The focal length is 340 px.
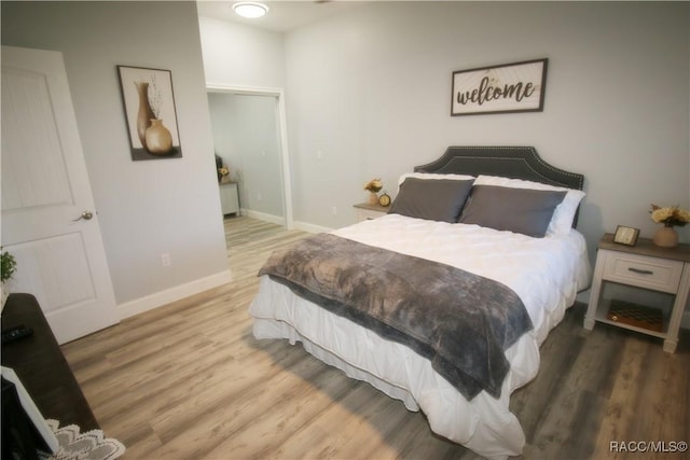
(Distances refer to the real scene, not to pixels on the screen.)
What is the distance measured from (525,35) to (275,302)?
2.89 m

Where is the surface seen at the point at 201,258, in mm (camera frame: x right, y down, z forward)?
(-1405, 274, 3312)

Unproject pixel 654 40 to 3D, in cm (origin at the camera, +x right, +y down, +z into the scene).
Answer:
(208, -127, 228)

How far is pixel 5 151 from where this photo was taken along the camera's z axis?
2123mm

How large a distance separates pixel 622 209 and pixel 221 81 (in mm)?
4170

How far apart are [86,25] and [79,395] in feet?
8.41

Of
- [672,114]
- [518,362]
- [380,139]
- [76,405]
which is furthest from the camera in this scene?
[380,139]

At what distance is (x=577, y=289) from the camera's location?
2434mm

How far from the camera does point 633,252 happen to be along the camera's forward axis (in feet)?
7.23

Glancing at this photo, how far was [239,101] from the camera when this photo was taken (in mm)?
5547

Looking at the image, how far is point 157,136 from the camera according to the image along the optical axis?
9.32ft

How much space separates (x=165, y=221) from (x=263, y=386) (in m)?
1.79

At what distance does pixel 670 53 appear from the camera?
2242mm

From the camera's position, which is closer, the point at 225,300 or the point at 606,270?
the point at 606,270

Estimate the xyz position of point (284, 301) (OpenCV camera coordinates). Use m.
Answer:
(-0.41, 0.48, 2.28)

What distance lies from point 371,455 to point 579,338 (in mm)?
1765

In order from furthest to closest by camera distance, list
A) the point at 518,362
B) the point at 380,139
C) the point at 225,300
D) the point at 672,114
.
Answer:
the point at 380,139, the point at 225,300, the point at 672,114, the point at 518,362

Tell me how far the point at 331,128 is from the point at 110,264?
2.88 meters

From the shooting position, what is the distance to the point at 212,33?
12.7 ft

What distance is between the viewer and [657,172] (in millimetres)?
2391

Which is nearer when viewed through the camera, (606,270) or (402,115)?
(606,270)

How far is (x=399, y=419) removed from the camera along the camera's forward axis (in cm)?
178
